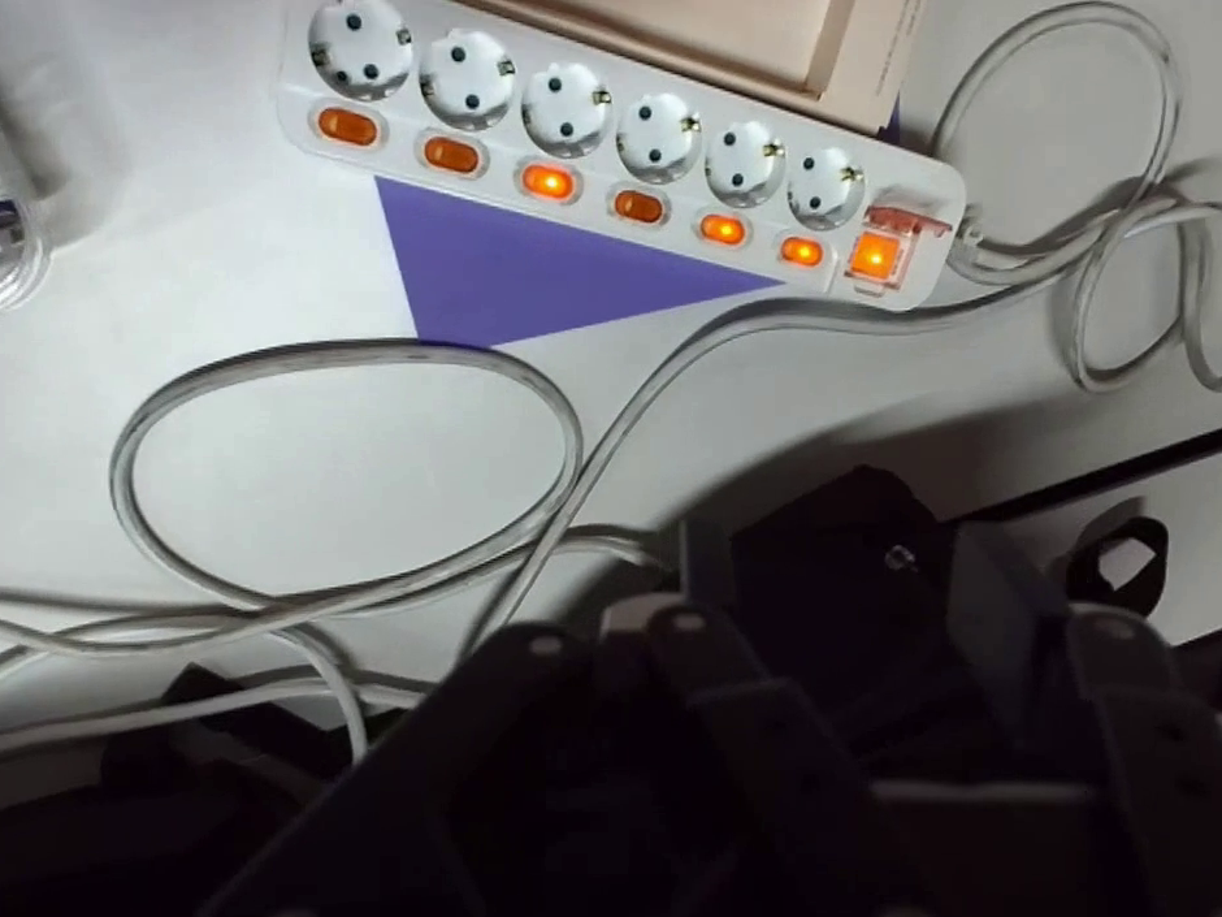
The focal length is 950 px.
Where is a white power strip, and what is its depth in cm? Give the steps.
Location: (489, 112)
Edges: (283, 50), (950, 241)
Size in pixels = sqrt((950 - 283)**2 + (241 - 50)**2) = 694 px
Actual size ~ 31.0 cm
Distance = focal length * actual size / size in pixels = 950 * 31.0 / 694 = 42.4 cm
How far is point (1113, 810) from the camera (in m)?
0.09
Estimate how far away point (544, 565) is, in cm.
52.5
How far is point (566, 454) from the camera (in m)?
0.51
